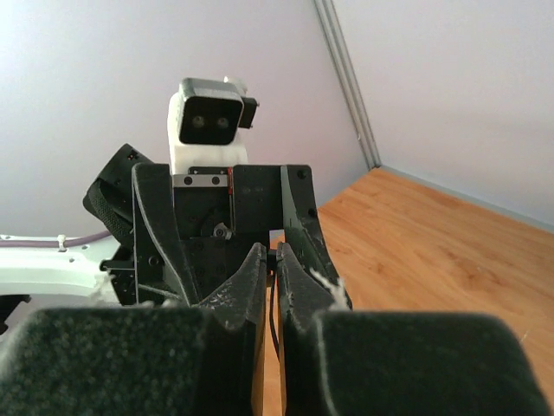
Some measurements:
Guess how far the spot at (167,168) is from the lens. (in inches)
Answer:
8.3 inches
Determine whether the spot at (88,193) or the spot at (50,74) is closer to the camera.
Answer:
the spot at (88,193)
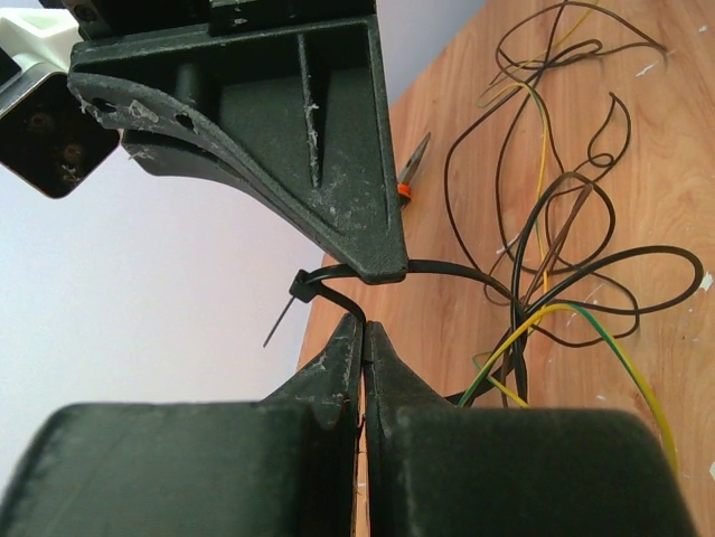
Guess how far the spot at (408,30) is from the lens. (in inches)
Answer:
26.9 inches
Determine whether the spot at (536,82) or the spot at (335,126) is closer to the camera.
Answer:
the spot at (335,126)
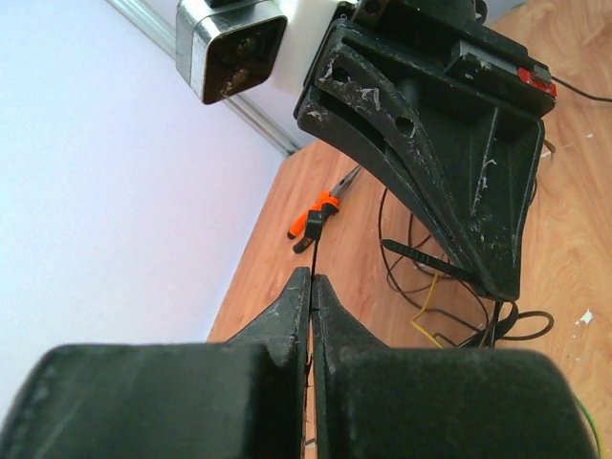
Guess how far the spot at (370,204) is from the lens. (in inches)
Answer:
19.3 inches
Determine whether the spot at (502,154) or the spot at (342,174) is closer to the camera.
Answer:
the spot at (502,154)
